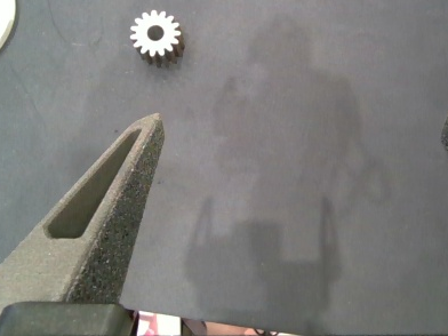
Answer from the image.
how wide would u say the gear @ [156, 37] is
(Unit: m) 0.041 m.
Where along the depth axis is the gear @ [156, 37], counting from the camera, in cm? 32.7 cm.
